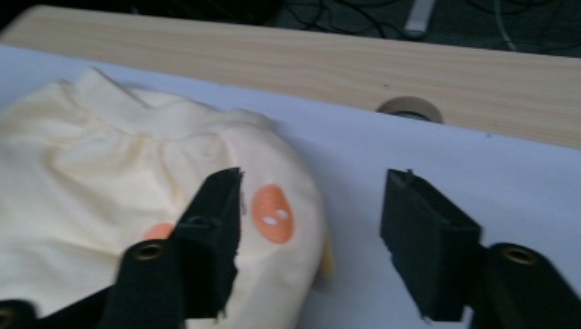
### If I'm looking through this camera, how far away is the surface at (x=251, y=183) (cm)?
18.2 cm.

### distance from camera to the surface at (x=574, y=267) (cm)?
16.1 cm.

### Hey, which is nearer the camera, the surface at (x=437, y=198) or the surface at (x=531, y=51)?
The surface at (x=437, y=198).

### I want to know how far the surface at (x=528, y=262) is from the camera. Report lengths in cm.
6.7 cm.

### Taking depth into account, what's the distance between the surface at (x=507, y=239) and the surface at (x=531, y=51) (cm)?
121.7 cm.

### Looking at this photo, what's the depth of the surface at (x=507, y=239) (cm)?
17.3 cm.

